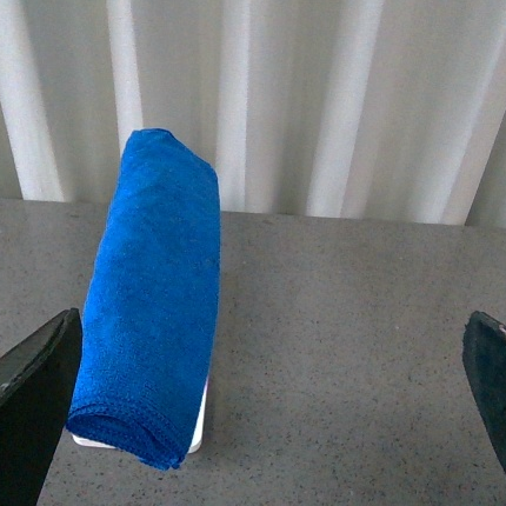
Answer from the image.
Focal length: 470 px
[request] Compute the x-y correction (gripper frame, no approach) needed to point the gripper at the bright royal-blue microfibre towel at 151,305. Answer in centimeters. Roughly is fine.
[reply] The sideways and vertical offset from the gripper's axis to the bright royal-blue microfibre towel at 151,305 is 6cm to the left and 12cm down.
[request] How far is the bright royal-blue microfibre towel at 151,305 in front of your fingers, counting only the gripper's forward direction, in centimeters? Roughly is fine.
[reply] Along the tool axis, the bright royal-blue microfibre towel at 151,305 sits beyond the tool tip by 16cm.
